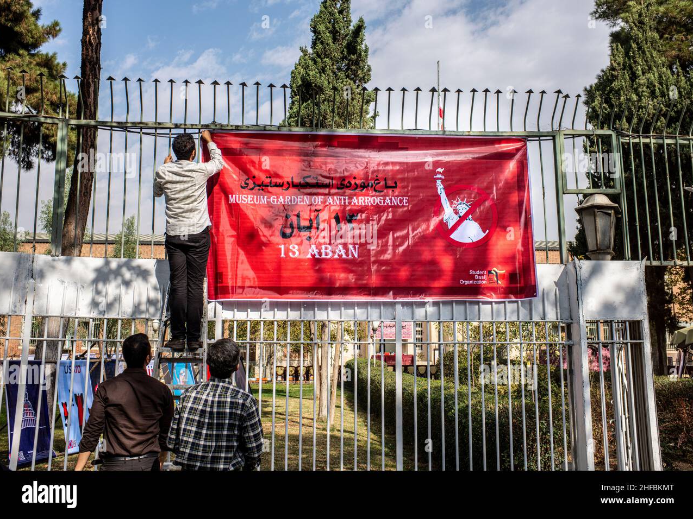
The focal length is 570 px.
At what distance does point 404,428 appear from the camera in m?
12.4

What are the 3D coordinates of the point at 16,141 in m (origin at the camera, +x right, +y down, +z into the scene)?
(-6.85, -2.45, 11.91)

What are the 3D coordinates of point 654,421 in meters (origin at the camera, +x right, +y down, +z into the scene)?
(3.07, 1.62, 5.72)

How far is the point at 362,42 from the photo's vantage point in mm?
18920

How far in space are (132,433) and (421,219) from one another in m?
3.54

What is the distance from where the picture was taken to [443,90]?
19.5 ft

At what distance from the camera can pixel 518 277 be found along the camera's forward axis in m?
6.06

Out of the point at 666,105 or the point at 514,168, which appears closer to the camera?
the point at 514,168

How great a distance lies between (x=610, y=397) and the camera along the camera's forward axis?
10.1 m

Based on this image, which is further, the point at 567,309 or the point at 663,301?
the point at 663,301

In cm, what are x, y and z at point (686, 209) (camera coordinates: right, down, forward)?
(1003, -148, 1688)

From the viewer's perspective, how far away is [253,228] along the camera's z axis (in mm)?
5924

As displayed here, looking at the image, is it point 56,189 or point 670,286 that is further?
point 670,286

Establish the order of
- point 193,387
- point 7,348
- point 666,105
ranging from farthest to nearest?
point 666,105 > point 7,348 > point 193,387

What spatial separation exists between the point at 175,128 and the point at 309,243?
1825 millimetres

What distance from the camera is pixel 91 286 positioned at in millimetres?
5705

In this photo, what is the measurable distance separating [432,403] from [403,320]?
572cm

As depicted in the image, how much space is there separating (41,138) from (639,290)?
626 cm

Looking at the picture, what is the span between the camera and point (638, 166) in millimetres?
16090

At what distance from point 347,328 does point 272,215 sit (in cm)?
1401

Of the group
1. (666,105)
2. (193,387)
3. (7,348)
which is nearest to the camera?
(193,387)

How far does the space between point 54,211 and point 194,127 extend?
163cm
